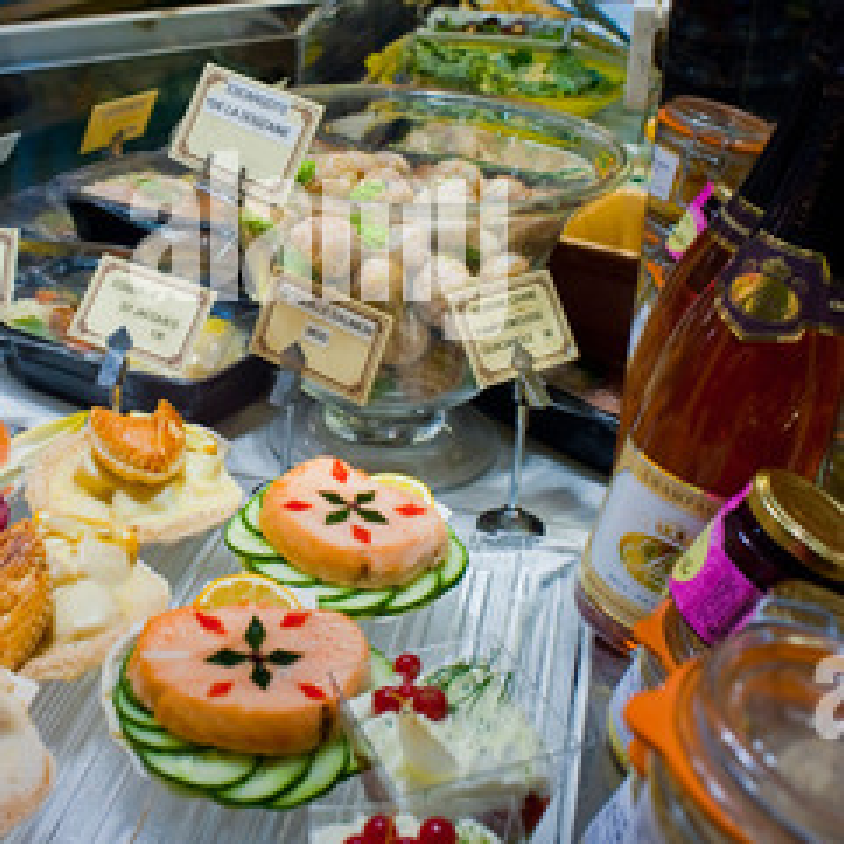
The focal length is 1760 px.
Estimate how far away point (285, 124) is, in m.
0.967
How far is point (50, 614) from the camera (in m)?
0.784
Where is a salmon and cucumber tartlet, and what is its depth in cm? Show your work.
Position in the image: (243, 698)
Edge pixels: (106, 702), (386, 674)
Size in the image = √((386 − 106)² + (702 − 674)²) = 281 px
True size ≈ 11.4 cm
Depth = focal length × true size ÷ size in the image = 1760 × 11.4 ÷ 281 = 71.4 cm
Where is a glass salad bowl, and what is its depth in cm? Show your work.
Position in the image: (422, 250)
Edge pixels: (351, 460), (474, 96)
Size in the image = √((474 − 351)² + (460 − 96)²) = 384 px
True size ≈ 21.2 cm
Depth = focal length × true size ÷ size in the image = 1760 × 21.2 ÷ 384 = 97.2 cm
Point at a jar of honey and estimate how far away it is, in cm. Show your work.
Position in the image: (691, 169)
Edge pixels: (639, 299), (726, 103)
Size in the image = √((726 − 639)² + (299 − 103)²) = 214 px
True size ≈ 10.6 cm
Depth = focal length × true size ÷ size in the image = 1760 × 10.6 ÷ 214 = 87.2 cm
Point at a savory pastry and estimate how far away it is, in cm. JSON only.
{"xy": [40, 597], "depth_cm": 77.8}
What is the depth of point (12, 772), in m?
0.692
